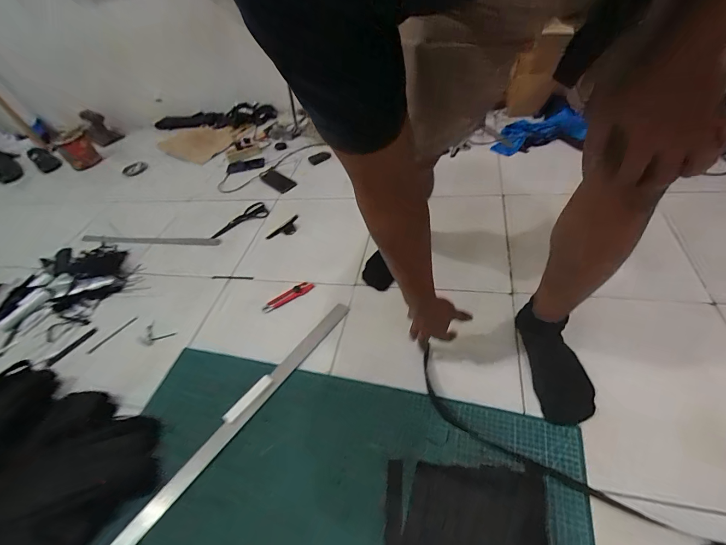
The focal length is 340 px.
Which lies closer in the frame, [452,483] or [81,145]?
[452,483]

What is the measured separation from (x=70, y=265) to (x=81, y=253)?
64 mm

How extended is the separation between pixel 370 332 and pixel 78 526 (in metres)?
0.655

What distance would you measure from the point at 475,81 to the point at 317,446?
69.5 cm

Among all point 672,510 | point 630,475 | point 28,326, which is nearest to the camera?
point 672,510

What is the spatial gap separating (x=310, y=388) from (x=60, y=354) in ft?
2.346

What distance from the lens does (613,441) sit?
27.82 inches

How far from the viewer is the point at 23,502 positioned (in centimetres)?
61.0

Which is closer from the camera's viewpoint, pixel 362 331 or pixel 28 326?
pixel 362 331

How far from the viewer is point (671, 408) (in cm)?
69.0

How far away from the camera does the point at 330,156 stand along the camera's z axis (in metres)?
1.392

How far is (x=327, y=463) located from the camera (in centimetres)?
64.5

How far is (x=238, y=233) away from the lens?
3.859ft

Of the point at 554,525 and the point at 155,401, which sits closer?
the point at 554,525

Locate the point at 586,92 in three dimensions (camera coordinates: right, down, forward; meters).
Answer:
(0.276, -0.222, 0.415)

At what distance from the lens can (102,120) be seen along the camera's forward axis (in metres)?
2.122

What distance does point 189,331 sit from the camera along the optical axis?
2.958 ft

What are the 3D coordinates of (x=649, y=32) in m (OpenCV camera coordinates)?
(0.283, -0.238, 0.334)

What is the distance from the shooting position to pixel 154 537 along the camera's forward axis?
23.13 inches

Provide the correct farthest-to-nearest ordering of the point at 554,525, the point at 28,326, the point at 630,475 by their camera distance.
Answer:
1. the point at 28,326
2. the point at 630,475
3. the point at 554,525

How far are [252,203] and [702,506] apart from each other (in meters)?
1.370

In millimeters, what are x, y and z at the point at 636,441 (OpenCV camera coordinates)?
(556, 344, 687)

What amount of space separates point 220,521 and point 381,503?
29.0cm
